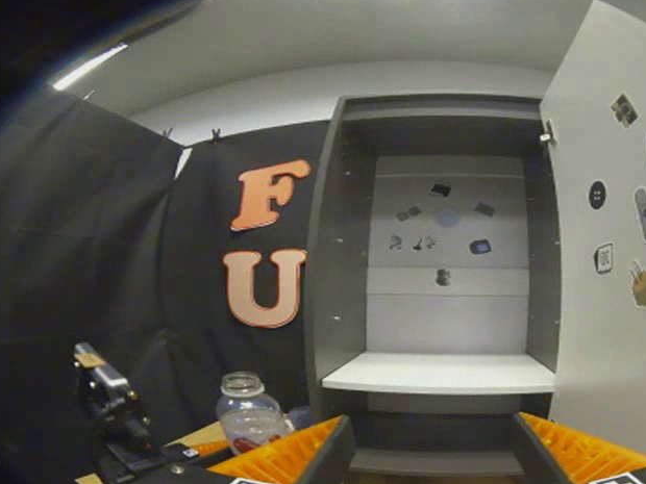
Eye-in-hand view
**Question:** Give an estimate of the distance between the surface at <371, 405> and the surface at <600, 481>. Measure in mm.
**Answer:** Straight line: 881 millimeters.

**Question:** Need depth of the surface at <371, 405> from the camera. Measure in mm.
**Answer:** Roughly 805 millimeters from the viewpoint.

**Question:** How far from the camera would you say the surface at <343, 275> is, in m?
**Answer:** Approximately 0.694 meters.

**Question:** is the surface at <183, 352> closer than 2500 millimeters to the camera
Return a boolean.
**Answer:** True

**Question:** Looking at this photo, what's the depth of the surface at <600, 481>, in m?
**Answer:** It's 0.040 meters away.

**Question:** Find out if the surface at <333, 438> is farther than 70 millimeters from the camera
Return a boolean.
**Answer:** True

